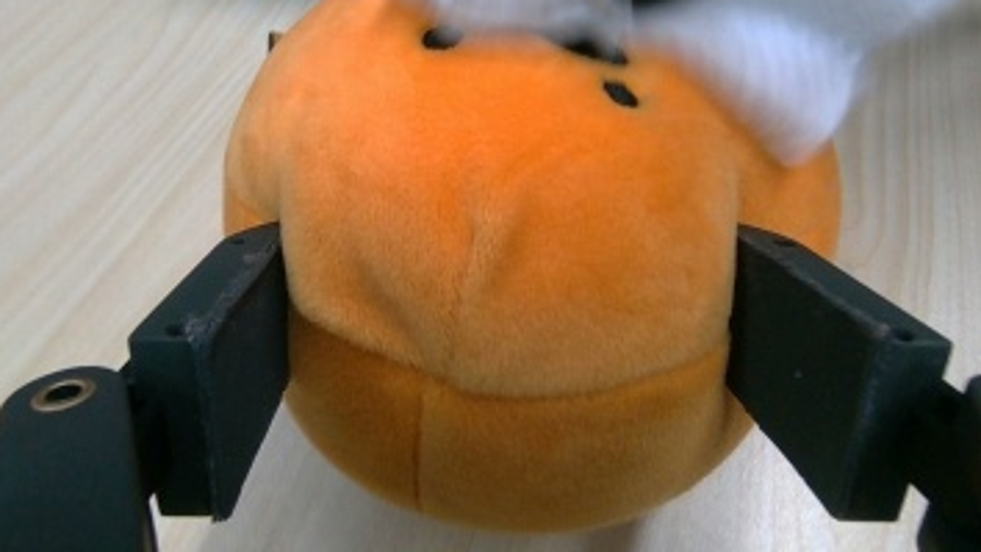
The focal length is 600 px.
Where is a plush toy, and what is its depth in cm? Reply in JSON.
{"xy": [508, 173], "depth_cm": 7.3}
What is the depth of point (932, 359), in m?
0.063
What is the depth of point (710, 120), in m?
0.081
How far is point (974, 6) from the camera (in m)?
0.229
